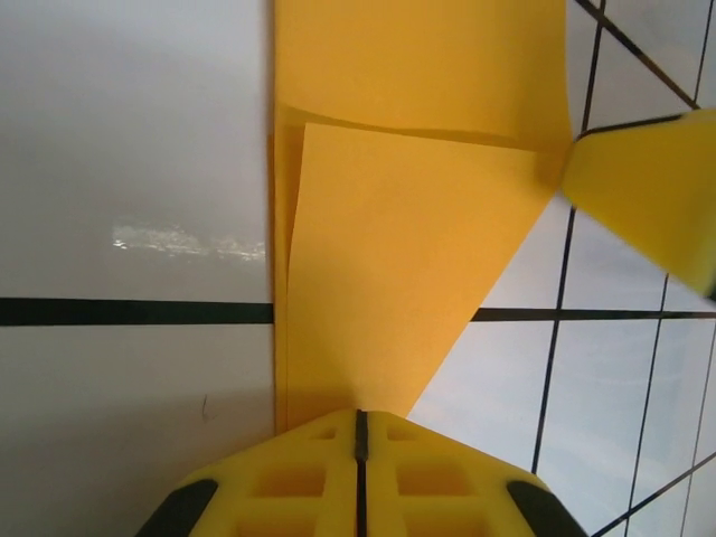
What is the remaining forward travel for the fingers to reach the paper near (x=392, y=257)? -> 0.022 meters
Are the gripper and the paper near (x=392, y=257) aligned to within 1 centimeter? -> No
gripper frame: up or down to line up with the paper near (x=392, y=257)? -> Up
